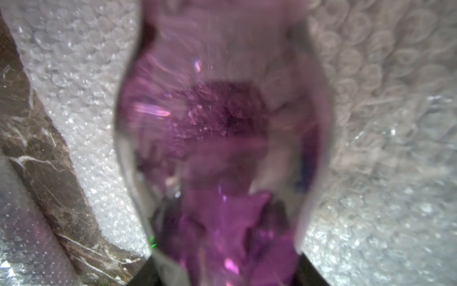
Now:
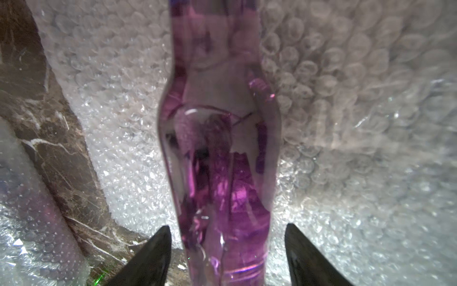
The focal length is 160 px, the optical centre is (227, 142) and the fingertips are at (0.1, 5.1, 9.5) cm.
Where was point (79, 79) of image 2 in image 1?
[62, 96]
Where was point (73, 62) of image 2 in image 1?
[55, 79]
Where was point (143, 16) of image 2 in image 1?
[124, 32]
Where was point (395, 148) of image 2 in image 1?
[393, 167]
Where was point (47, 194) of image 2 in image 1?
[36, 212]
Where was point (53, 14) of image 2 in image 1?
[31, 31]
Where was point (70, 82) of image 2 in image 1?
[52, 99]
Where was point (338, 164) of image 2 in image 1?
[333, 183]
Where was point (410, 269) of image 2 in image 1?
out of view
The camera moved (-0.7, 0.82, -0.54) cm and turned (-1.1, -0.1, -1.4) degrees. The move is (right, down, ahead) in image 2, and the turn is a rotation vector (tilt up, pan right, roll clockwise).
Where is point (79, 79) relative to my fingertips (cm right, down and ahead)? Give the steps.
Same point in image 1: (62, 96)
Lens distortion: small
With the camera's turn undone = (62, 96) rotated by (1.1, 0.1, 1.4) degrees = (63, 89)
Disparity in x = 63 - 79 = -16 px
Pixels from centre = 63 - 227 = -164 px
Depth = (focal length · move right - pixels from centre · move ahead) / disparity = (160 · (-0.7) - (-164) · (-0.54)) / (-16) = (-112 - 88.56) / (-16) = -200.56 / (-16) = 12.5 cm
Right of the camera ≈ -11.6 cm
Down from the camera ≈ -4.6 cm
Offset = (right, down, depth) - fingertips = (-11.6, -4.6, 12.5) - (0.1, 5.1, 9.5) = (-11.7, -9.7, 3.0) cm
Would closing now pinch that exact spot? no
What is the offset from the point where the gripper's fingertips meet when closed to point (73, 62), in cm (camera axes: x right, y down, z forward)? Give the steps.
Same point in image 1: (55, 79)
Lens distortion: small
With the camera's turn undone = (55, 79) rotated by (1.1, 0.1, 1.4) degrees = (56, 71)
Disparity in x = 56 - 73 = -17 px
Pixels from centre = 56 - 227 = -171 px
Depth = (focal length · move right - pixels from centre · move ahead) / disparity = (160 · (-0.7) - (-171) · (-0.54)) / (-17) = (-112 - 92.34) / (-17) = -204.34 / (-17) = 12.0 cm
Right of the camera ≈ -11.6 cm
Down from the camera ≈ -5.6 cm
Offset = (right, down, depth) - fingertips = (-11.6, -5.6, 12.0) - (0.1, 5.1, 9.5) = (-11.7, -10.7, 2.5) cm
Would closing now pinch that exact spot? no
